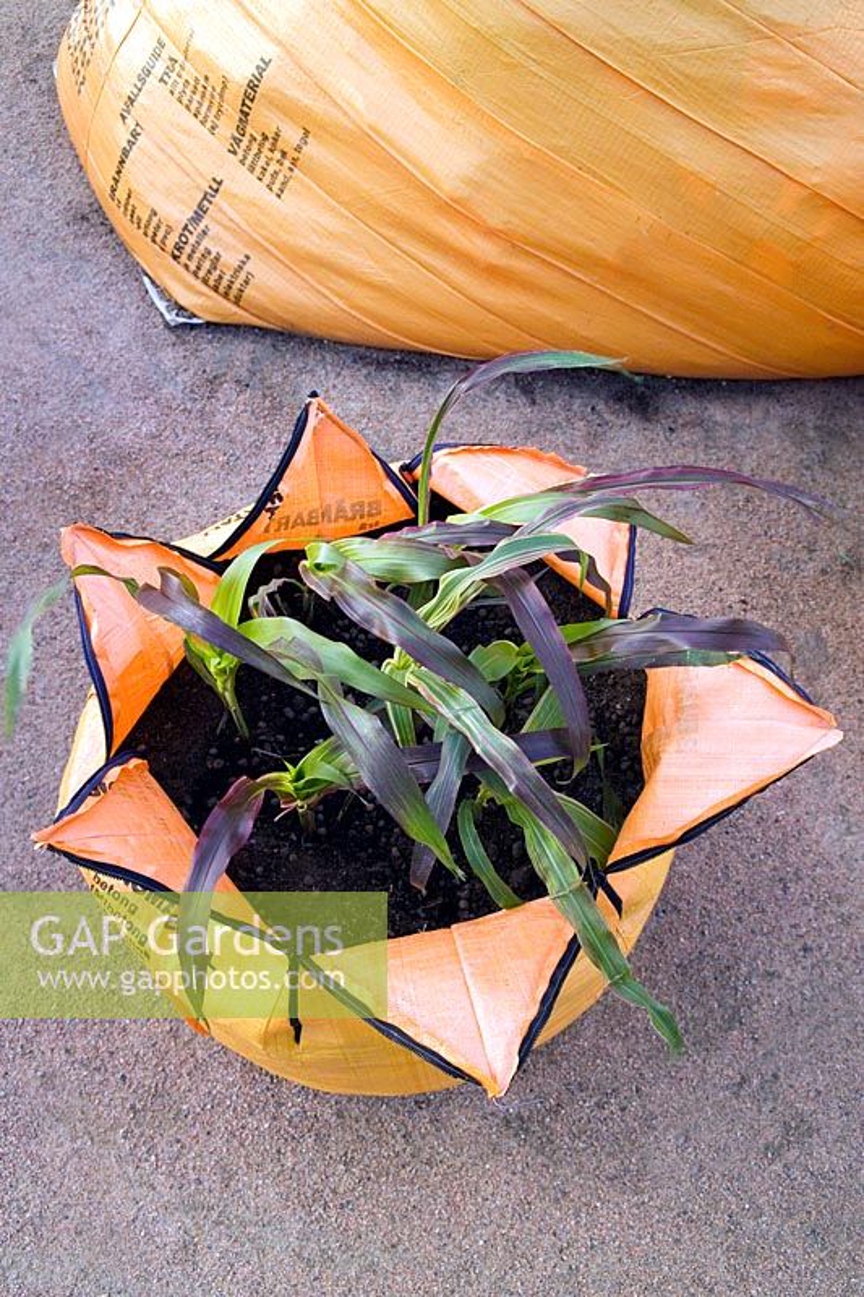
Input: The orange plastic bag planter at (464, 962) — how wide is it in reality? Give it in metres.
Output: 0.49 m.
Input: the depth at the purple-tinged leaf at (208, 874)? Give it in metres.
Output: 1.31 m.
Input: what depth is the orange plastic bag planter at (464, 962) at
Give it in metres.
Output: 1.37 m.
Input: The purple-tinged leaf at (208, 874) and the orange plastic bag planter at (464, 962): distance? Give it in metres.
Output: 0.20 m.
